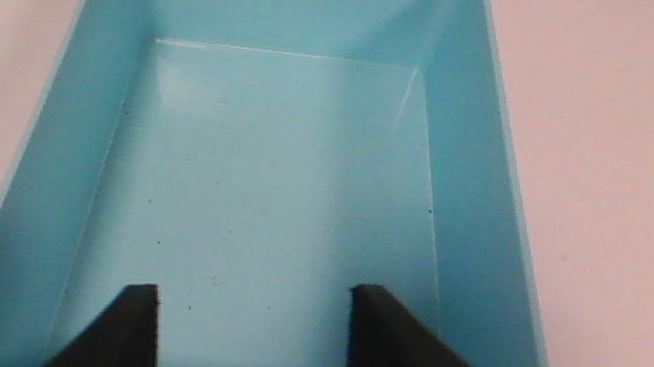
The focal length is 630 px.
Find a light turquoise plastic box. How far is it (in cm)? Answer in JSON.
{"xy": [271, 132], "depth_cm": 43.5}
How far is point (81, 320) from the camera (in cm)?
35.1
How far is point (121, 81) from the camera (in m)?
0.44
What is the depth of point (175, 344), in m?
0.35
